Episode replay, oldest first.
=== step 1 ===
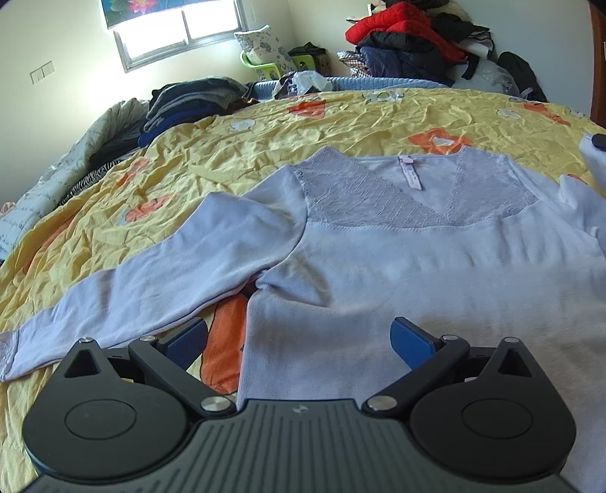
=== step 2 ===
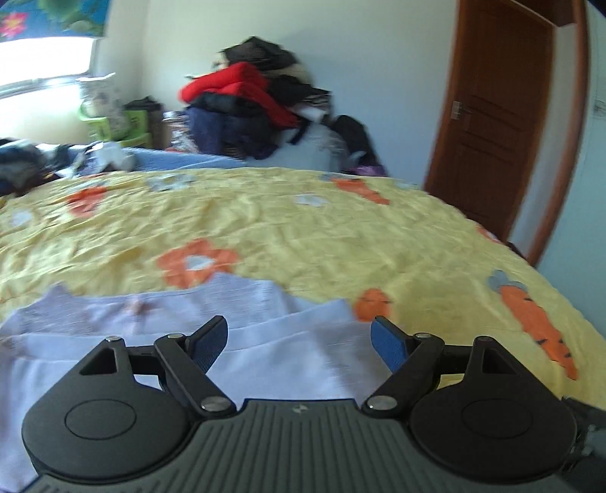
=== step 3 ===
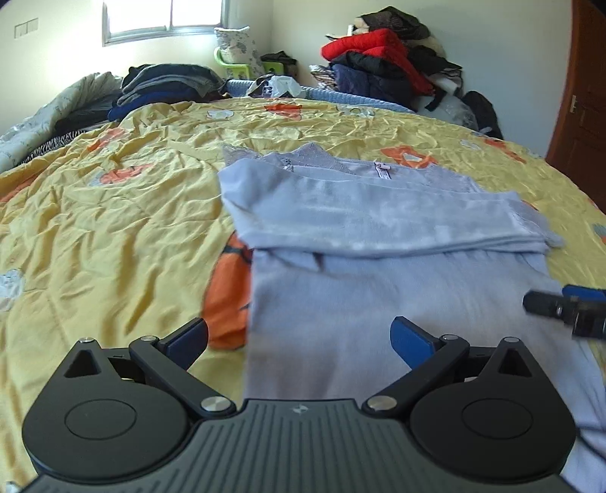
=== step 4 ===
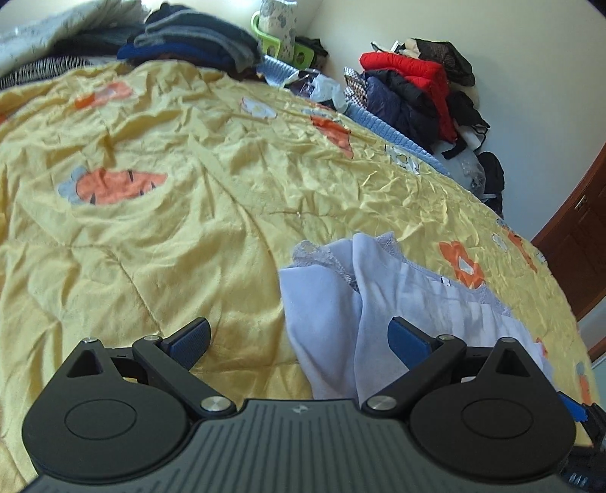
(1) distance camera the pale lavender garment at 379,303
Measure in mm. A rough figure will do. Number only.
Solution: 213
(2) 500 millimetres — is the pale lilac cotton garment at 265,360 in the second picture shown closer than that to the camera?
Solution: yes
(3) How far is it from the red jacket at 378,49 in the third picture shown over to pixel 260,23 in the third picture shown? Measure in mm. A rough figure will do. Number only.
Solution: 1619
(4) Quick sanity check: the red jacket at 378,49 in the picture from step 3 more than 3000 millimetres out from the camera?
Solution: no
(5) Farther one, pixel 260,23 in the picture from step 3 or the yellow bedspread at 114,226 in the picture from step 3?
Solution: pixel 260,23 in the picture from step 3
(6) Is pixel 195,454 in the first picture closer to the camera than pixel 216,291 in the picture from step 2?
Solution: yes
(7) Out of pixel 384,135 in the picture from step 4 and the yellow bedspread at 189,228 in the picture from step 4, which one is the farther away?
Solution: pixel 384,135 in the picture from step 4
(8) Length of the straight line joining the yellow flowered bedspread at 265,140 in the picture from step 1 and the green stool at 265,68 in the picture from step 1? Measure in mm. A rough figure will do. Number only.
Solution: 1762
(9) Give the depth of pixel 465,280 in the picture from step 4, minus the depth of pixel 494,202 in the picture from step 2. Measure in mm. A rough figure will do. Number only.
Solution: -1520
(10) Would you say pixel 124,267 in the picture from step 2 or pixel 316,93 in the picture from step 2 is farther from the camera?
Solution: pixel 316,93 in the picture from step 2
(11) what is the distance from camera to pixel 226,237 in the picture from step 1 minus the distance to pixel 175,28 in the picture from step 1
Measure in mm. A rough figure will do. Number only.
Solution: -1266
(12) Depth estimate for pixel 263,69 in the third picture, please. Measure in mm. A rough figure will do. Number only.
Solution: 1982
